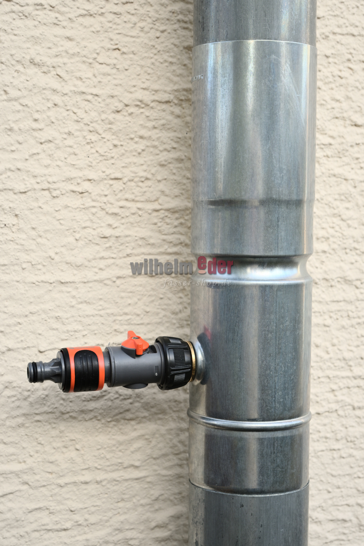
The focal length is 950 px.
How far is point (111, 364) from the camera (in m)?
0.742
